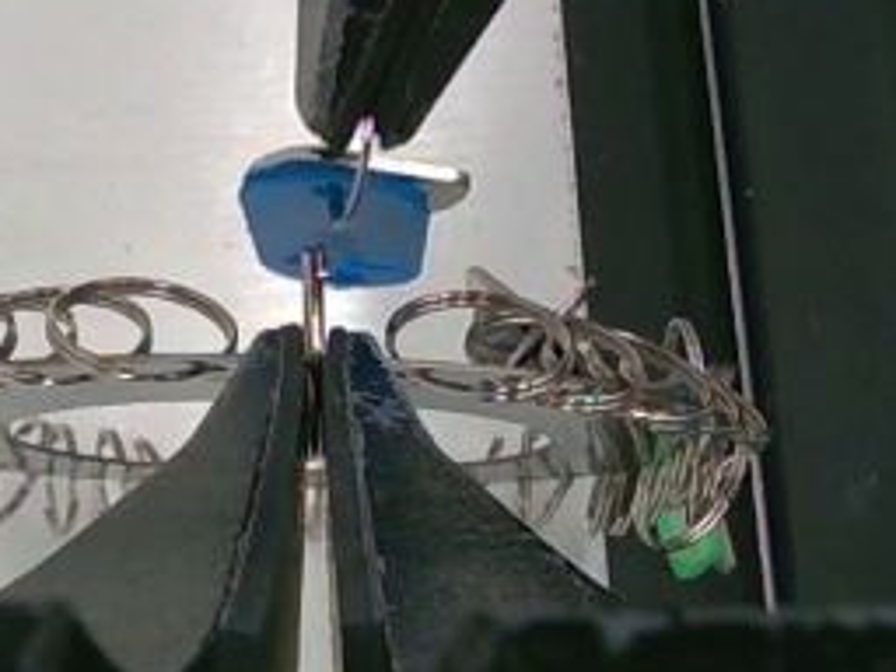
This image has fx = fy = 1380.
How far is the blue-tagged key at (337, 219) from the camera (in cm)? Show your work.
Physical size ~ 2.2 cm
Edge pixels: (241, 207), (425, 231)
Size in pixels = sqrt((425 - 241)**2 + (231 - 207)**2) = 186 px
Distance = focal length * physical size / size in pixels = 1380 * 2.2 / 186 = 16.3 cm
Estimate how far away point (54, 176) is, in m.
0.323
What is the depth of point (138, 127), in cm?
32.5
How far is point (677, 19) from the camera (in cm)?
33.0
